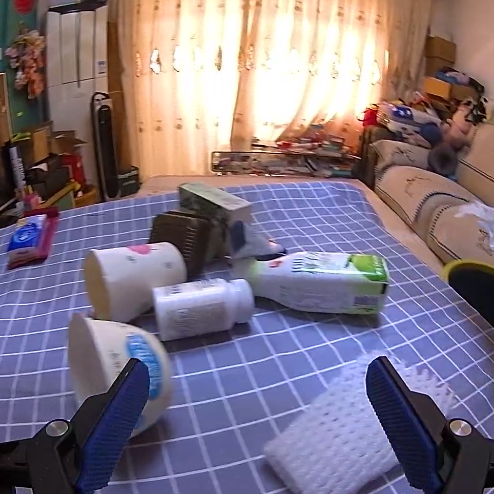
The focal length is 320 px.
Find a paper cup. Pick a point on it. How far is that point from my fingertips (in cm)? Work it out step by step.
Where the fingertips would meet: at (255, 364), depth ≈ 13.1 cm
Paper cup: at (121, 278), depth ≈ 23.5 cm
Ahead = object depth − fingertip depth = 23.5 − 13.1 = 10.4 cm
Right of the fingertips ≈ -10.6 cm
Down from the fingertips ≈ -3.7 cm
Straight-line distance = √(ahead² + right² + down²) = √(10.4² + (-10.6)² + (-3.7)²) = 15.3 cm
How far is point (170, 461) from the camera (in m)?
0.180
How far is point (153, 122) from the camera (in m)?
2.512
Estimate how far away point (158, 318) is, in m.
0.244
